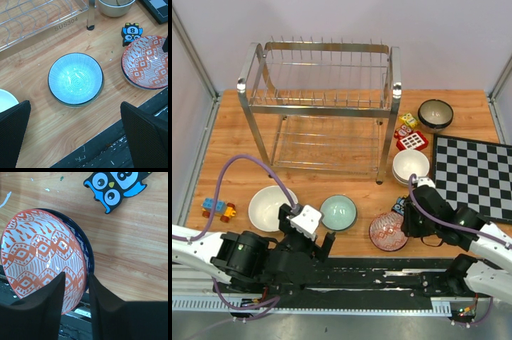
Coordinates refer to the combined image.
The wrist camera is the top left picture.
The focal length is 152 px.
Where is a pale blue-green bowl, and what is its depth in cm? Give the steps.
Location: (75, 78)
Edges: (48, 86), (102, 73)
Apparent span = sqrt((102 - 48)^2 + (86 - 73)^2) = 56 px
Physical span: about 11.3 cm
Depth = focal length * physical span / apparent span = 152 * 11.3 / 56 = 30.7 cm
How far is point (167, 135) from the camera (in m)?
0.073
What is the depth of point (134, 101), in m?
0.355
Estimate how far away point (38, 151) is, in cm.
33.2
